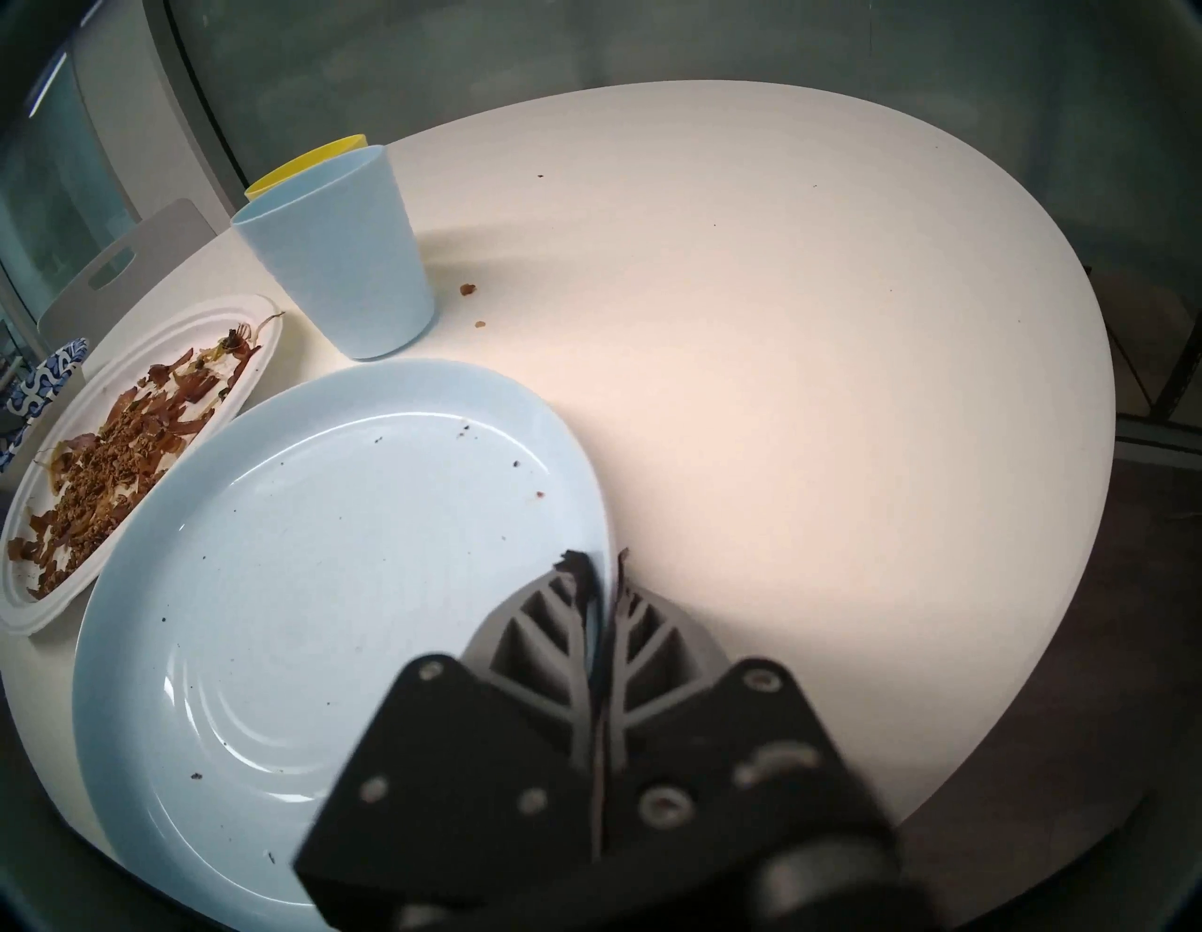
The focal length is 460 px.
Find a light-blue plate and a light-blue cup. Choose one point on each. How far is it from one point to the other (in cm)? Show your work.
Light-blue plate: pixel (340, 539), depth ≈ 15.1 cm
Light-blue cup: pixel (331, 231), depth ≈ 16.9 cm
Offset across the image ≈ 12.0 cm
Depth offset = 16.9 − 15.1 = 1.8 cm
Straight-line distance = √(offset across the image² + depth offset²) = √(12.0² + 1.8²) = 12.1 cm
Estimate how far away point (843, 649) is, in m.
0.103
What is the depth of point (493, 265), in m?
0.268
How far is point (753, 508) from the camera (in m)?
0.132
